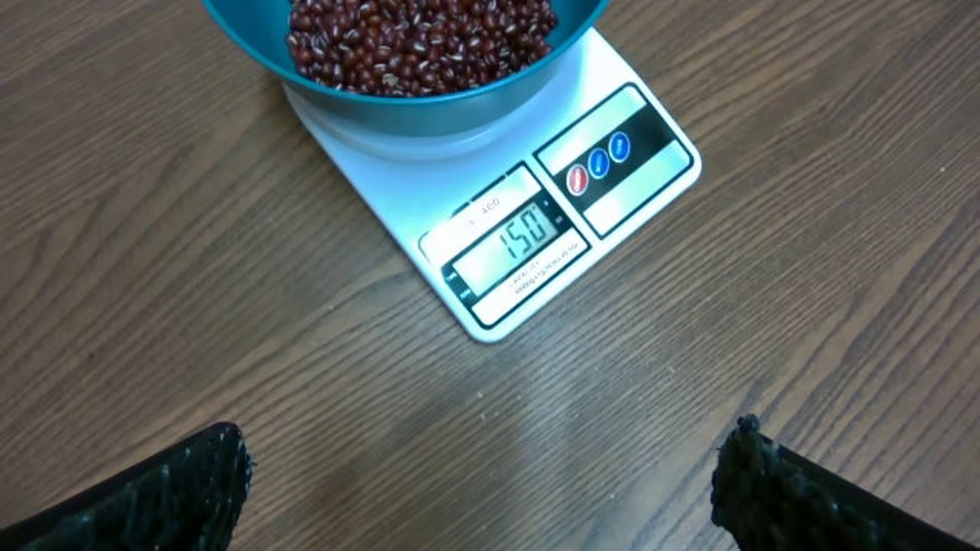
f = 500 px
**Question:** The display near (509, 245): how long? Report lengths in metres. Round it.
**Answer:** Looks like 0.05 metres.

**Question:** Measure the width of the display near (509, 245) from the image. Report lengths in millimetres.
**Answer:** About 21 millimetres, judging by the image.

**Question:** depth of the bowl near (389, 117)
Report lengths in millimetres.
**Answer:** About 185 millimetres.

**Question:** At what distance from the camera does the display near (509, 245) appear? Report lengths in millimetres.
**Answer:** Depth: 244 millimetres.

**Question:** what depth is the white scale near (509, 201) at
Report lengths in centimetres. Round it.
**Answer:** Close to 25 centimetres.

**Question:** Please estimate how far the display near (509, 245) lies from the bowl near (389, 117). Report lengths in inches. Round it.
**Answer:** That's roughly 3 inches.

